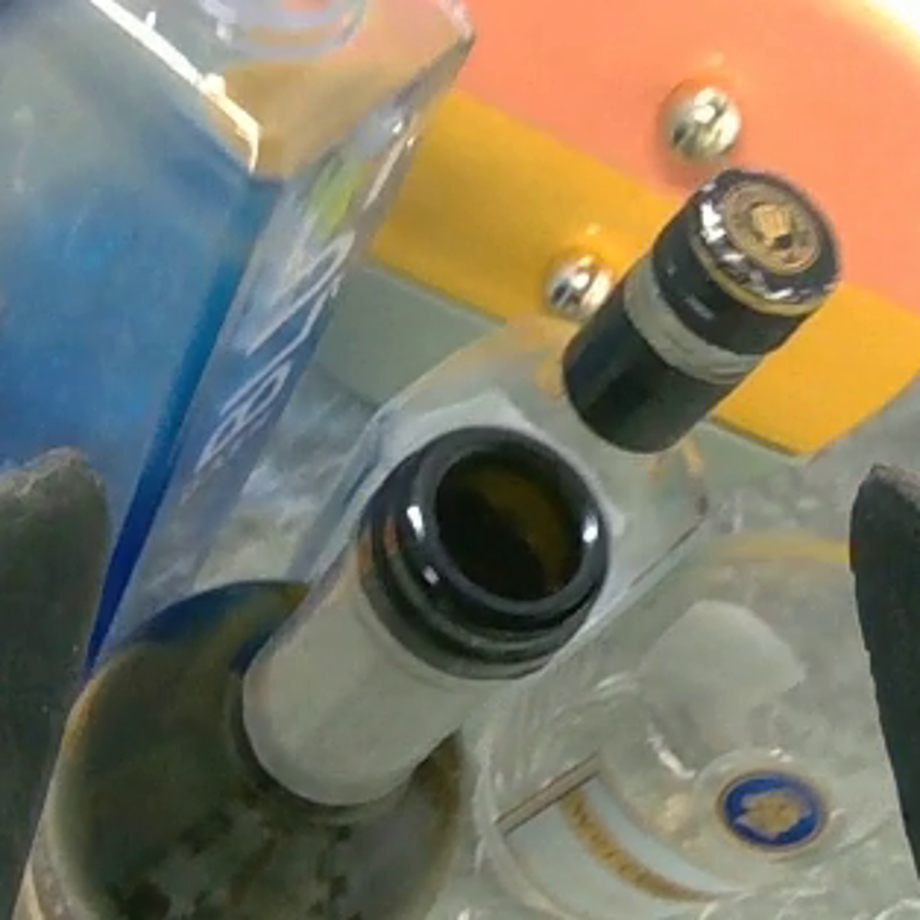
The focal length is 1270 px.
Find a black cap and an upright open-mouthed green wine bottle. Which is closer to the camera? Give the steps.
Black cap: at (710, 300), depth ~ 21.2 cm
Upright open-mouthed green wine bottle: at (314, 710), depth ~ 16.9 cm
Comparison: 16.9 < 21.2
Answer: upright open-mouthed green wine bottle
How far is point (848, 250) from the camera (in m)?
0.37
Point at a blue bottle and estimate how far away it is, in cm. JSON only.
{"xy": [168, 212], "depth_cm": 19.9}
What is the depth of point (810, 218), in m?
0.21
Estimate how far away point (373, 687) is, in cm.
15.8
